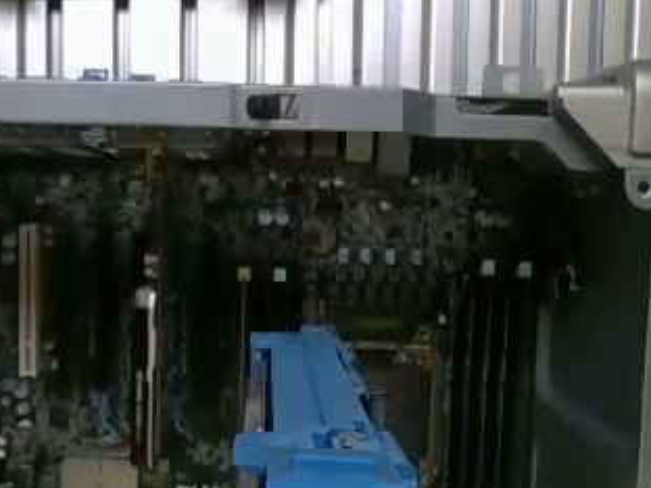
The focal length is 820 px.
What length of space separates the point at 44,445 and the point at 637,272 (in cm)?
32.7

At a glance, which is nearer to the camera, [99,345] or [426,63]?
[99,345]

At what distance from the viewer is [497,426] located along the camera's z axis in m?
0.481

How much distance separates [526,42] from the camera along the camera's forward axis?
0.496 meters

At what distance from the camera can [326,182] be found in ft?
1.494

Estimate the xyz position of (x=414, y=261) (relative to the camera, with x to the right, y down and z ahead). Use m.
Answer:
(0.048, 0.010, 0.465)

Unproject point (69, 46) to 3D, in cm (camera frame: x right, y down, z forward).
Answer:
(-15.0, -11.6, 46.9)

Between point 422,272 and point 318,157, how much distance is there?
0.289 feet

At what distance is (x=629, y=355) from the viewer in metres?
0.360

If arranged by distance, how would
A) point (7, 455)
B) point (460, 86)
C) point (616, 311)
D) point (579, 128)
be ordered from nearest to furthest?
point (579, 128)
point (616, 311)
point (7, 455)
point (460, 86)

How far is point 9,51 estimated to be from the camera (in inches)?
18.31

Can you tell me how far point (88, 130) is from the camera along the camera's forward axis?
32.6 centimetres

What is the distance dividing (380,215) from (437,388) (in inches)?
4.13

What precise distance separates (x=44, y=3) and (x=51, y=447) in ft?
0.850

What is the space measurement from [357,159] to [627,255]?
0.144 meters

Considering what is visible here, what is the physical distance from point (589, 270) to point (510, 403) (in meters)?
0.105

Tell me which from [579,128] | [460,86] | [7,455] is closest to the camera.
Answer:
[579,128]

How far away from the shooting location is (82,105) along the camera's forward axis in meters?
0.304

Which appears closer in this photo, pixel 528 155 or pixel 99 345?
pixel 528 155

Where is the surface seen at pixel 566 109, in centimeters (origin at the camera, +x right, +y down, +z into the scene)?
(9.2, -5.2, 32.8)

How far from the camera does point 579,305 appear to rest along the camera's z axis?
1.414 feet

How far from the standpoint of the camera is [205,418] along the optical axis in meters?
0.466

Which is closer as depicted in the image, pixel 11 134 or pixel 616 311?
pixel 11 134
